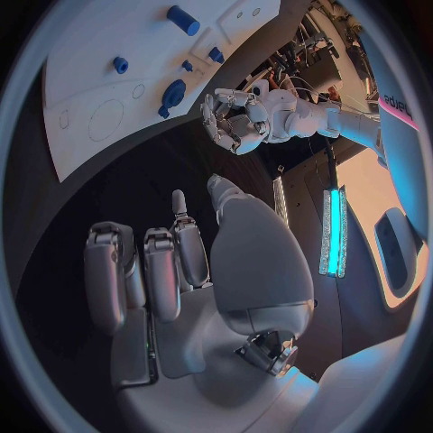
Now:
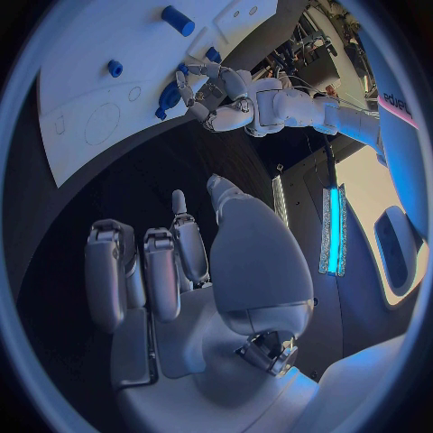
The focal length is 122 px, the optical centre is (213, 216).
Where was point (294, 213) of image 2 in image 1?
[295, 214]
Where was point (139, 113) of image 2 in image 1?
[142, 110]
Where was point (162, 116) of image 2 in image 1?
[165, 115]
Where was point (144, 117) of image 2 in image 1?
[147, 115]
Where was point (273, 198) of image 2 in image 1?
[274, 199]
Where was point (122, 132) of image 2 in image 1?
[125, 129]
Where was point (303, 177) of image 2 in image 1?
[304, 178]
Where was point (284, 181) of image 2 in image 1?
[285, 183]
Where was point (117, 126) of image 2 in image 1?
[121, 123]
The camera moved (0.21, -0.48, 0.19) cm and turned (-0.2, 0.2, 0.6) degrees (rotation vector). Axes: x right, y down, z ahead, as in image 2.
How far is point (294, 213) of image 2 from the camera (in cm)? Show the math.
In image 1: (295, 214)
Lens distortion: too large to triangulate
Estimated depth ~ 217.8 cm
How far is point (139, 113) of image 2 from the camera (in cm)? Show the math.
In image 1: (142, 110)
Lens distortion: too large to triangulate
Estimated depth ~ 17.6 cm
